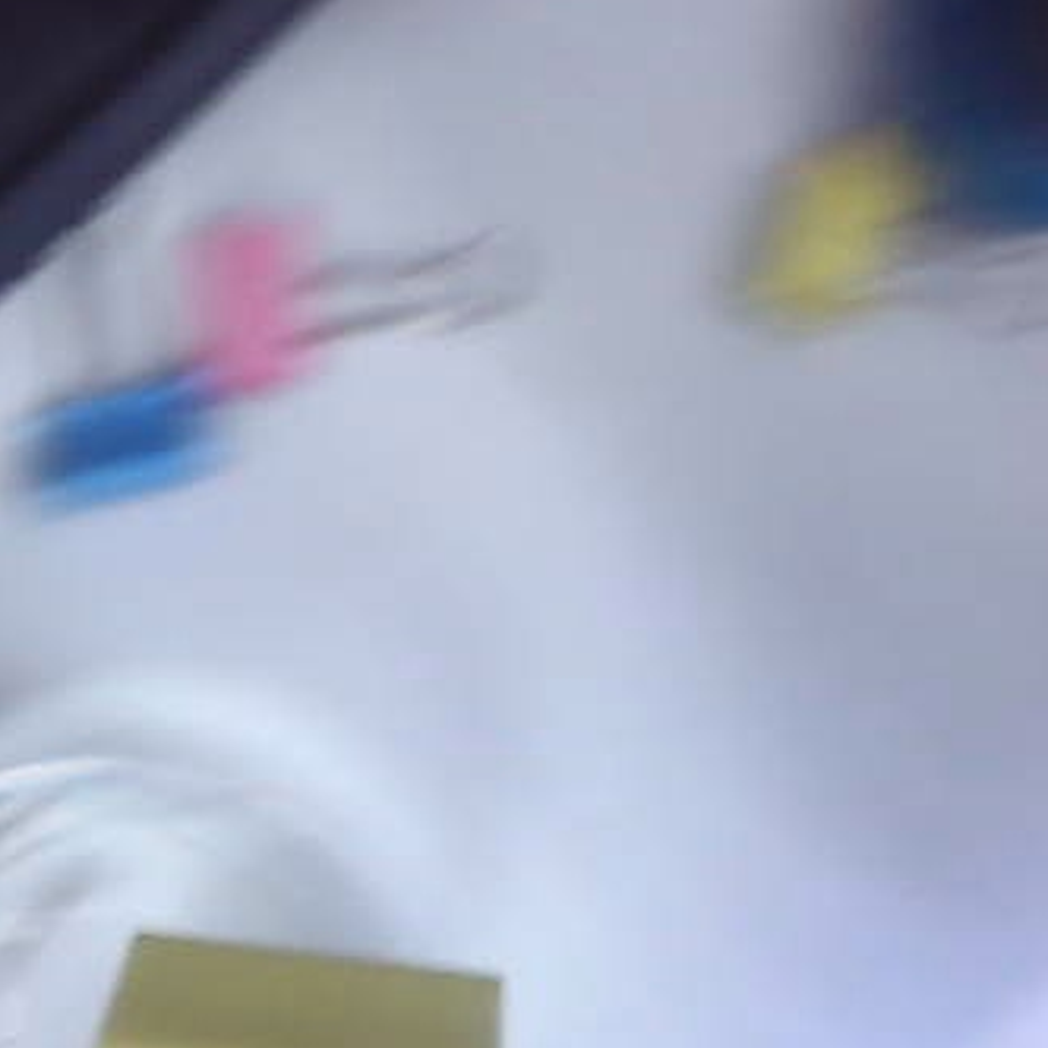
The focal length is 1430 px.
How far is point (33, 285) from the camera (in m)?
0.22
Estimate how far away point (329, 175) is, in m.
0.23
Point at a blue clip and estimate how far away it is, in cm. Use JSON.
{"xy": [131, 440], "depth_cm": 21.6}
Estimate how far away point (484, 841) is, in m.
0.23
